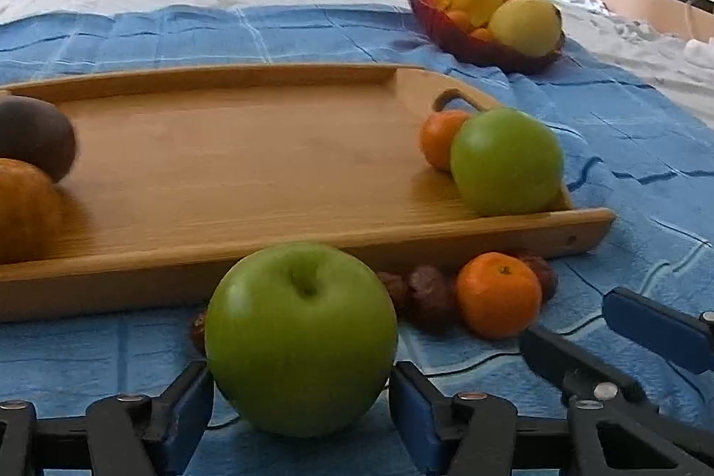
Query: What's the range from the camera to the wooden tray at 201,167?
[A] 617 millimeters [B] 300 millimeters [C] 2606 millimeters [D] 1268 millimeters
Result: B
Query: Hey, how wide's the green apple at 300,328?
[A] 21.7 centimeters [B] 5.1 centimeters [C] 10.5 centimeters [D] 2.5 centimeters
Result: B
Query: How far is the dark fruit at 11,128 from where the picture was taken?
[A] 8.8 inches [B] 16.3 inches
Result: A
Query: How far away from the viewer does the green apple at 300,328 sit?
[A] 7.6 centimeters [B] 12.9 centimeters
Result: B
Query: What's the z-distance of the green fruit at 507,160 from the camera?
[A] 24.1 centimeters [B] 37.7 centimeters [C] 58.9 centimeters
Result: A
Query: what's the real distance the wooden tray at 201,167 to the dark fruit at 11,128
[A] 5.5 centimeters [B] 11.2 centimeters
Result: B
